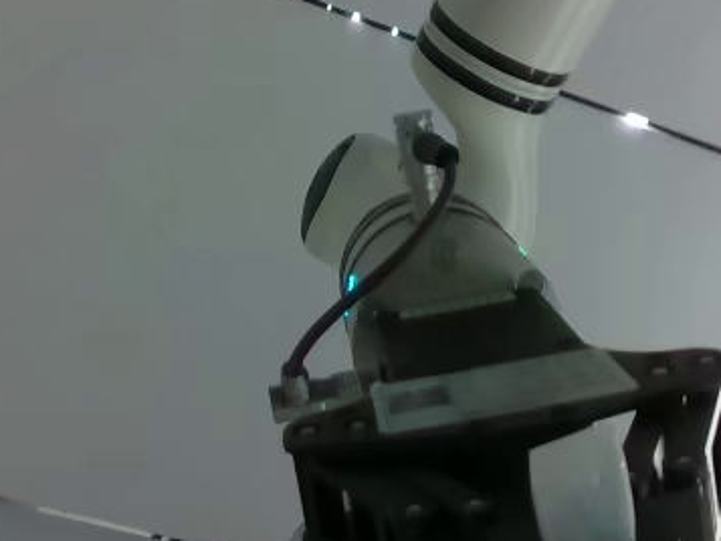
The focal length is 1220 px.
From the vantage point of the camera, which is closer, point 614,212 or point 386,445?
point 386,445

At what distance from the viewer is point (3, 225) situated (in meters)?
0.82

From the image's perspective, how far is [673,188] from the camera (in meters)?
0.89

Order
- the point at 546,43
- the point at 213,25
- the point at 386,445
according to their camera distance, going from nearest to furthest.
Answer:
the point at 386,445, the point at 546,43, the point at 213,25

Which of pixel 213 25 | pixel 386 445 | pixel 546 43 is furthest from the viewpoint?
pixel 213 25

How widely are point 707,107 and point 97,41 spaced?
0.43 meters

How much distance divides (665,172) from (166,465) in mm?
419

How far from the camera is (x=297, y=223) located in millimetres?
848

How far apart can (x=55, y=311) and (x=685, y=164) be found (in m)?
0.46

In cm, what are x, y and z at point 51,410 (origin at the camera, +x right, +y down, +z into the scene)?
(-21.8, 9.9, 86.6)

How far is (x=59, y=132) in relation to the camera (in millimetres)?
807

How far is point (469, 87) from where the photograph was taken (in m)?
0.46

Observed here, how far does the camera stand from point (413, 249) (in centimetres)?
42.7

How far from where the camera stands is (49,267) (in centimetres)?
83.4

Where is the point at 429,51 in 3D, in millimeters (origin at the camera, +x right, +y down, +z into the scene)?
(26, -84, 465)

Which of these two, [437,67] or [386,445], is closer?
[386,445]

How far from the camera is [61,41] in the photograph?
31.08 inches

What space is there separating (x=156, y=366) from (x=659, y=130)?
39.6 centimetres

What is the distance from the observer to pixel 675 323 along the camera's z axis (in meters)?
0.93

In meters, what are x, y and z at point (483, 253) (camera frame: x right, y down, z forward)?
(0.043, -0.006, 0.421)

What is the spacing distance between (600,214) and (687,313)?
10.8 centimetres

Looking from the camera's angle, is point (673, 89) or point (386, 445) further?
point (673, 89)

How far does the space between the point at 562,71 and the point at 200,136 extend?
0.41m
